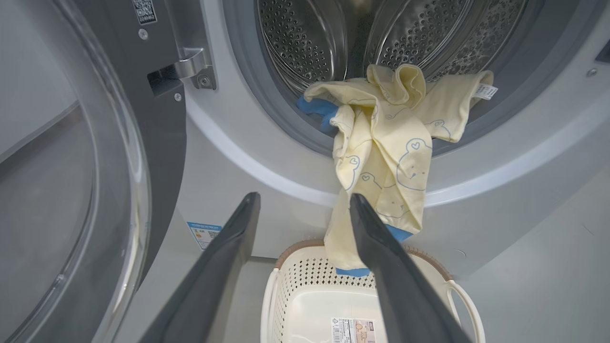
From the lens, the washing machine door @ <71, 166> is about 15.5 cm away.
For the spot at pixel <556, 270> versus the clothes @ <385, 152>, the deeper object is the spot at pixel <556, 270>.
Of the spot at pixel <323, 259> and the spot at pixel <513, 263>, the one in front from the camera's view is the spot at pixel <323, 259>.
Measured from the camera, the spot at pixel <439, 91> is 30.8 cm away.
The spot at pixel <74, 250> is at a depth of 16.9 cm.
